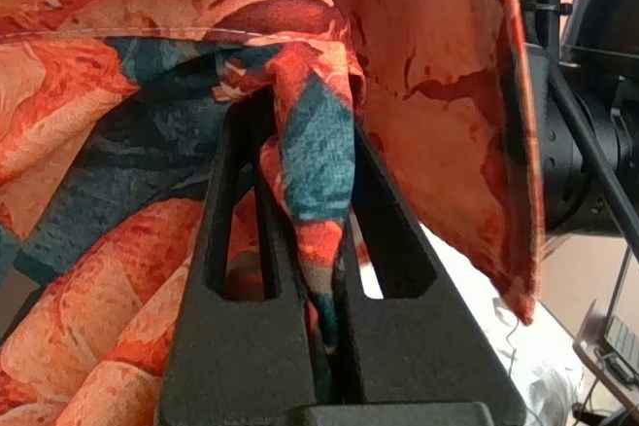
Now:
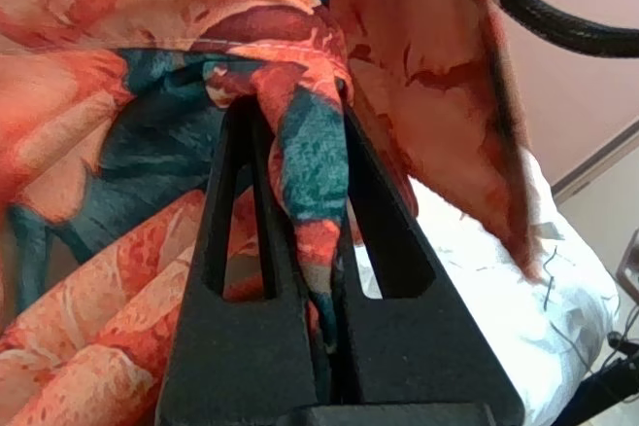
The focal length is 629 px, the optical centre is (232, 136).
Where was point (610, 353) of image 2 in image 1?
[573, 425]
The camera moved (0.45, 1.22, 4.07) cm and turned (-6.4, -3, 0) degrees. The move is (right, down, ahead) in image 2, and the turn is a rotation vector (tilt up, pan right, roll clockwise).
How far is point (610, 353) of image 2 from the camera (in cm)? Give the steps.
Match in image 1: (573, 425)
Lens distortion: small
Corrected for the turn = (573, 425) rotated by (6.4, 3, 0) degrees = (601, 351)
Shift in x = 601 - 610 = -9 px, too small to triangulate
Depth ≈ 129.0 cm
